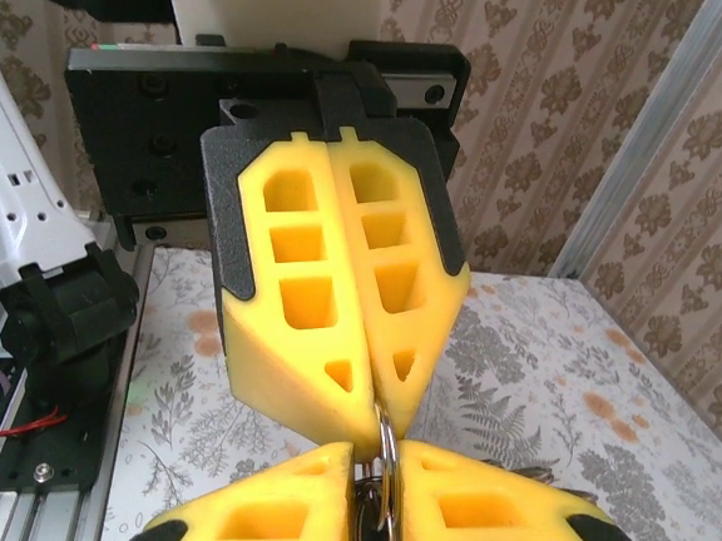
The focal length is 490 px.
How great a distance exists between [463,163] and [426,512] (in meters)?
0.741

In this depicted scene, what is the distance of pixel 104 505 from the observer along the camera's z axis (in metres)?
0.380

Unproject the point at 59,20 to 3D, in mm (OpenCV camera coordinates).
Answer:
(-332, -276, 542)

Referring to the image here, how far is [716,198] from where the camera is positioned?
0.688m

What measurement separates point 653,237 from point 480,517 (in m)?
0.849

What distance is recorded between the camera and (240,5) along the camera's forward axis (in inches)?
4.76

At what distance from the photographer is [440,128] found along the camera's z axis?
0.496 feet

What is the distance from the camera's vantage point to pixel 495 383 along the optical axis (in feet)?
1.965

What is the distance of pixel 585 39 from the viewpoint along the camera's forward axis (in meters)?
0.683

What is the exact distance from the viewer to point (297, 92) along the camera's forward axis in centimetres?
12.0

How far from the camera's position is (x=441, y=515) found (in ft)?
0.213

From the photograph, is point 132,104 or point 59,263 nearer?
point 132,104

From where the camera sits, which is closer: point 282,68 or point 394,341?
point 394,341

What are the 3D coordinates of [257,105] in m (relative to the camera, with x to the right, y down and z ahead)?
(-0.024, -0.038, 0.112)

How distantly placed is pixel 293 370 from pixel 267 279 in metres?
0.017

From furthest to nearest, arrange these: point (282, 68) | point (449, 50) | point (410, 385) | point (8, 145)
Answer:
1. point (8, 145)
2. point (449, 50)
3. point (282, 68)
4. point (410, 385)
